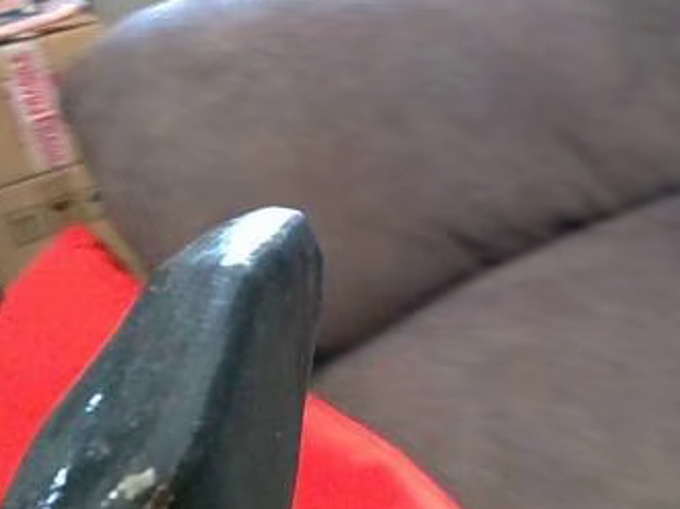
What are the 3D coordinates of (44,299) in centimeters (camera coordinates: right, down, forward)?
(-15.4, 2.4, 46.0)

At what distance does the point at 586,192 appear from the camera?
19.63 inches

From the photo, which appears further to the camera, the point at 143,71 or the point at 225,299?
the point at 143,71

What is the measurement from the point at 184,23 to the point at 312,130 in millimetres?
115

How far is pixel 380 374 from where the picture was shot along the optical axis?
1.384 ft

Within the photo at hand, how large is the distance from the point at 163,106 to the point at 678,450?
316 mm

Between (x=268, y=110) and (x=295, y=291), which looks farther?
(x=268, y=110)

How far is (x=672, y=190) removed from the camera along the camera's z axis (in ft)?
1.71

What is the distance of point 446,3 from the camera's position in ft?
1.71

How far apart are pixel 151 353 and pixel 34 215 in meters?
1.21

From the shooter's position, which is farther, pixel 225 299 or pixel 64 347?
pixel 64 347

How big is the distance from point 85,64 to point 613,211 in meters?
0.34

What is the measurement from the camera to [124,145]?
1.545 ft

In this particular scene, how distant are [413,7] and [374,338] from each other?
0.21 meters

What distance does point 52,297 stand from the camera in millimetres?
459

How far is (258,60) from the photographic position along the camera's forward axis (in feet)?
1.56

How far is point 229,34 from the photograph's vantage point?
490 mm

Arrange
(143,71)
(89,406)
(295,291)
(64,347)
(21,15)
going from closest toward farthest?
(89,406) < (295,291) < (64,347) < (143,71) < (21,15)

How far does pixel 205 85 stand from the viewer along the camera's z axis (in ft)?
1.53

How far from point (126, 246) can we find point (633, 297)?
27.7 centimetres

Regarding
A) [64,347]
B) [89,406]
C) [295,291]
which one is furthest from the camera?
[64,347]

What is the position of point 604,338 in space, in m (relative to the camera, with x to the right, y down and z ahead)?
(0.130, 0.041, 0.393)

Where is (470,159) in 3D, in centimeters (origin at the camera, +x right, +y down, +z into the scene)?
(7.6, -5.5, 47.3)
